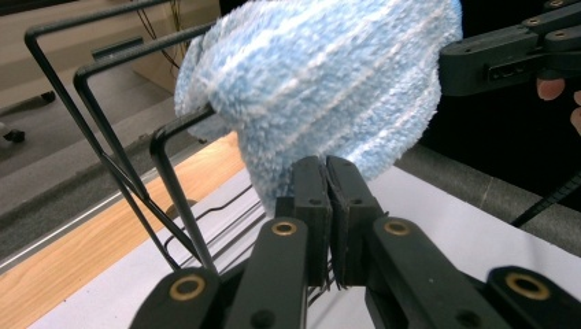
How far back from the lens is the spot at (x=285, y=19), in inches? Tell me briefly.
Looking through the camera, the spot at (x=285, y=19) is about 4.3 in away.
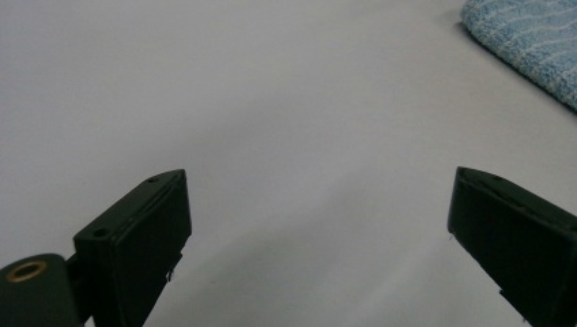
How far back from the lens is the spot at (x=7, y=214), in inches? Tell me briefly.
Looking through the camera, the spot at (x=7, y=214) is about 5.3 in away.
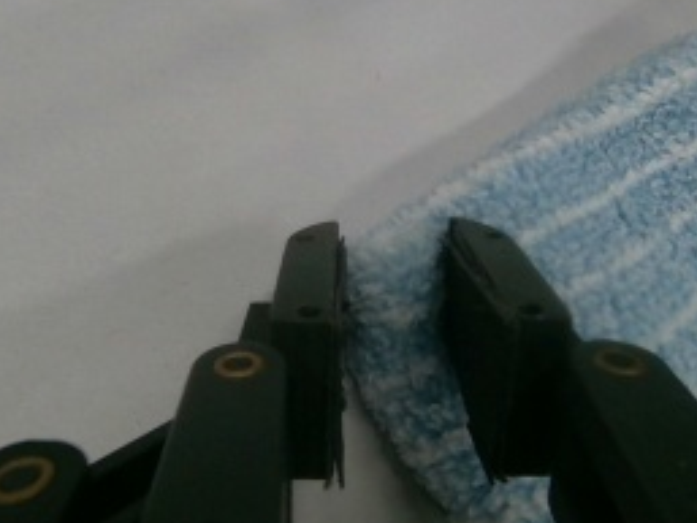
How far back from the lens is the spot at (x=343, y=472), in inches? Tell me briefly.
Looking through the camera, the spot at (x=343, y=472) is about 4.1 in away.
